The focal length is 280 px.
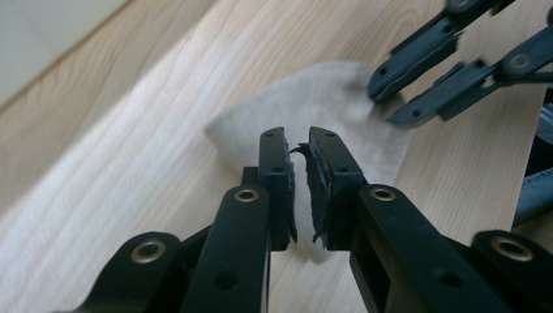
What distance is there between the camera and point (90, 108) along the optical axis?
15.6 centimetres

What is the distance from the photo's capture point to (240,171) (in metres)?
0.152

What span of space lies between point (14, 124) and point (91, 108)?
0.037 m

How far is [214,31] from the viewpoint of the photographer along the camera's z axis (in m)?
0.186

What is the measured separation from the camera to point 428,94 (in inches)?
4.42

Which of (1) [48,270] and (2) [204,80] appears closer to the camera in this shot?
(1) [48,270]

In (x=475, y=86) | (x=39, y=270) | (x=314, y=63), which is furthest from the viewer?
(x=314, y=63)

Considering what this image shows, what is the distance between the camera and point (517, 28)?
0.763 feet

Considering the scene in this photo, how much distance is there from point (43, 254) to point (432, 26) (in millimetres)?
200

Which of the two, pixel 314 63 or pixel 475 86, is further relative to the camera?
pixel 314 63

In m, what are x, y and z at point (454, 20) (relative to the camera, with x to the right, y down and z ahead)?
(0.071, -0.055, 0.113)

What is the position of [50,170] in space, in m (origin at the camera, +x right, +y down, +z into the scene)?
(-0.115, 0.007, 0.143)

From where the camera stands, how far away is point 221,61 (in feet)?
0.588

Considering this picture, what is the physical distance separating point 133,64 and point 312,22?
123 mm

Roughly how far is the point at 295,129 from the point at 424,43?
7.2 centimetres

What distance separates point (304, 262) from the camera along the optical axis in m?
0.148

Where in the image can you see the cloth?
(313,103)

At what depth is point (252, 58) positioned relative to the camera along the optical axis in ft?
0.603
